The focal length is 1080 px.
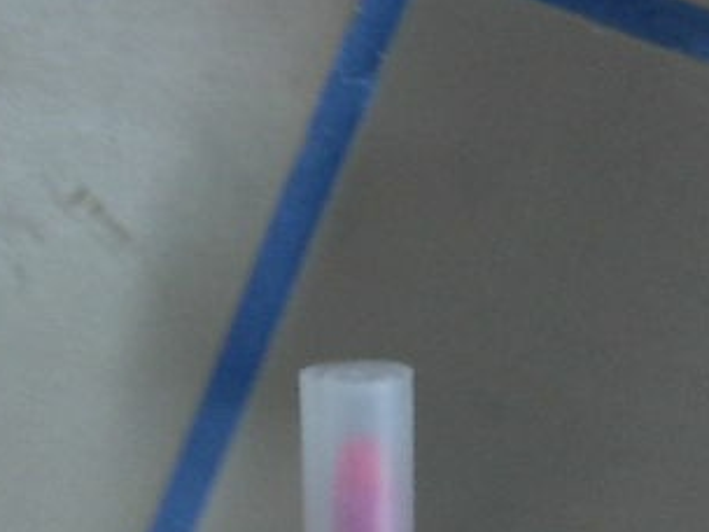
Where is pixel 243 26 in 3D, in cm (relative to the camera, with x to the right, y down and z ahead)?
(-2.3, -4.9, 22.0)

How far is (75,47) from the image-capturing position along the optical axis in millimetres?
216

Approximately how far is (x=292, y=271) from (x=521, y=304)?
51 mm

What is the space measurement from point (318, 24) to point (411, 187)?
3.9 centimetres

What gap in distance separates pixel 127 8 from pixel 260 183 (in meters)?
0.044

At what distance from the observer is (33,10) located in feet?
0.701

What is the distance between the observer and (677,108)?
0.236m

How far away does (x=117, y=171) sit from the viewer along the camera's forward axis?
22.3cm

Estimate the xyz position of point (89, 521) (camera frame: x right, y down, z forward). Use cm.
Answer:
(-6.0, 5.8, 23.9)

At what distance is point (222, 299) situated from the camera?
0.232 metres

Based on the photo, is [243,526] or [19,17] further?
[243,526]

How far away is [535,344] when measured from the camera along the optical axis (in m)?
0.244

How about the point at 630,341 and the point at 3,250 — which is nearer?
the point at 3,250

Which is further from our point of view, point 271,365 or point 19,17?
point 271,365

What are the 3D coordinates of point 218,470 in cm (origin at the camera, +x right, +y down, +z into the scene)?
(-3.1, 4.6, 24.1)

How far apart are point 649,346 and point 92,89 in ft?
0.441

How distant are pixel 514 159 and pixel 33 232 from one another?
0.103m

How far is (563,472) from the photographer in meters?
0.252

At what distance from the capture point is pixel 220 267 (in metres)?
0.230

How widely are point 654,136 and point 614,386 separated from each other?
0.056 meters

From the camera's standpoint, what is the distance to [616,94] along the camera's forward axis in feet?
0.768
